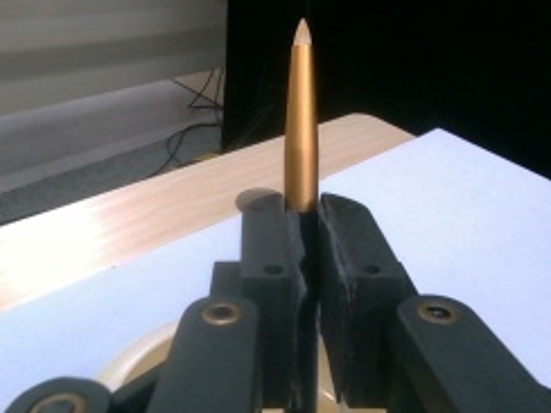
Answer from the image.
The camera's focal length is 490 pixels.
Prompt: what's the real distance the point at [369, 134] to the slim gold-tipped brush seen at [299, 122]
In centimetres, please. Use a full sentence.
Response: Taking depth into account, the point at [369, 134] and the slim gold-tipped brush seen at [299, 122] are 48.5 cm apart.

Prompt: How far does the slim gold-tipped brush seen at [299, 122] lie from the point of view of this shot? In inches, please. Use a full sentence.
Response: Along the camera's viewing axis, the slim gold-tipped brush seen at [299, 122] is 3.3 in out.

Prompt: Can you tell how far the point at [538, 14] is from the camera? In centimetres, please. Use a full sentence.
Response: The distance between the lens and the point at [538, 14] is 91.5 cm.

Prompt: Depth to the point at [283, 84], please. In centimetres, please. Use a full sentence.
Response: The point at [283, 84] is at a depth of 143.3 cm.

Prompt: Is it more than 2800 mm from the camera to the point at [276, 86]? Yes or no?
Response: no

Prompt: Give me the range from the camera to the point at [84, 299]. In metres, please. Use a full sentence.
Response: Relative to the camera, the point at [84, 299] sits at a depth of 0.274 m.

